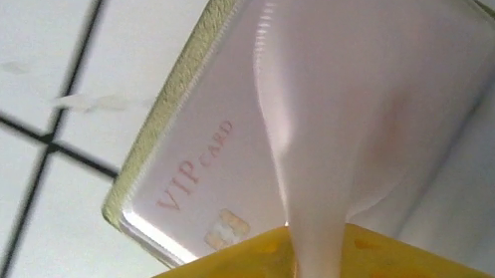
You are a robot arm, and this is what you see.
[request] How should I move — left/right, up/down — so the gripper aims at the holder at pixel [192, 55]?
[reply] Left by 36 millimetres and up by 33 millimetres
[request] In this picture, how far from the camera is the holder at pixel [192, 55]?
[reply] 116 millimetres
